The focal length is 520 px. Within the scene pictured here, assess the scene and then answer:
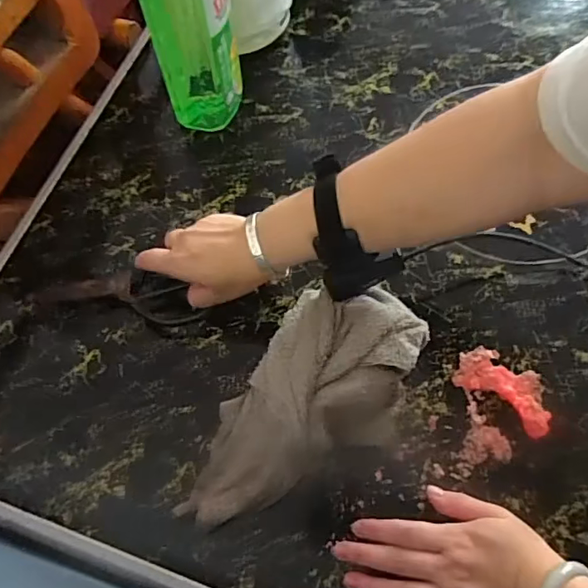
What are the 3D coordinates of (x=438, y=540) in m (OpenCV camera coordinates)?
(0.109, 0.187, 0.393)

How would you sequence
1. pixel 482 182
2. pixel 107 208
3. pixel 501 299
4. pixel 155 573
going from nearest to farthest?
1. pixel 482 182
2. pixel 155 573
3. pixel 501 299
4. pixel 107 208

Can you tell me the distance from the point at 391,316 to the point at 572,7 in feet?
1.759

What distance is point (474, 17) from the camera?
0.678 meters

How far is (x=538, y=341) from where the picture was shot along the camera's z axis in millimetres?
488

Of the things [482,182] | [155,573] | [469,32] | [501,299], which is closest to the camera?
[482,182]

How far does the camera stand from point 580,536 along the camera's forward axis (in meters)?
0.416

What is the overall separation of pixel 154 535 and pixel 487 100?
419mm

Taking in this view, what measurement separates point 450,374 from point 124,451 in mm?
302

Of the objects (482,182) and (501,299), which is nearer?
(482,182)

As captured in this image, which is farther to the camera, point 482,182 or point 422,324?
point 422,324

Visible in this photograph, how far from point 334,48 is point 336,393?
0.470m

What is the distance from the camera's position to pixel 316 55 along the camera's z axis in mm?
662

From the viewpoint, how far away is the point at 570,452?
441 millimetres

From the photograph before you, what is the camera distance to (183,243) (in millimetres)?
448

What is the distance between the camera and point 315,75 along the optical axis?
649mm

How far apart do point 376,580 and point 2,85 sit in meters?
0.628

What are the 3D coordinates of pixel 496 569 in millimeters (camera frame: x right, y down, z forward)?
(146, 199, 374)

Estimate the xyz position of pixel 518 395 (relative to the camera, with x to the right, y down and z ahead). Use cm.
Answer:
(19.6, 8.9, 45.3)

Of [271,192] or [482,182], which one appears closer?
[482,182]

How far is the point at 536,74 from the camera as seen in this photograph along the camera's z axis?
0.329 meters

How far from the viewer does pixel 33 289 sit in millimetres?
533

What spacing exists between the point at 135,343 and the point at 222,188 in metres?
0.198
